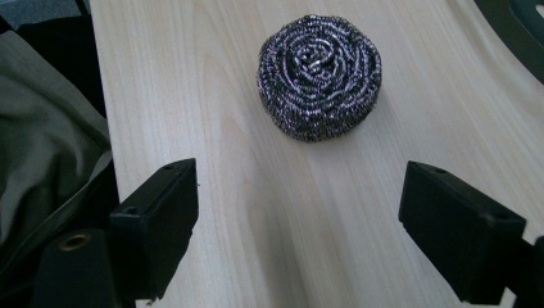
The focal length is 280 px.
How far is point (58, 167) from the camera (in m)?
0.246
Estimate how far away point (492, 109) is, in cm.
15.4
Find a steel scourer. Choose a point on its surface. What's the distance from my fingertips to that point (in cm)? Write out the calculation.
Where the fingertips would meet: pixel (293, 170), depth ≈ 11.2 cm
Steel scourer: pixel (319, 76), depth ≈ 12.0 cm
Ahead = object depth - fingertip depth = 12.0 - 11.2 = 0.8 cm
Right of the fingertips ≈ 1.2 cm
Down from the fingertips ≈ -4.0 cm
Total distance = sqrt(ahead^2 + right^2 + down^2) = sqrt(0.8^2 + 1.2^2 + (-4.0)^2) = 4.3 cm
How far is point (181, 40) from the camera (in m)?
0.175
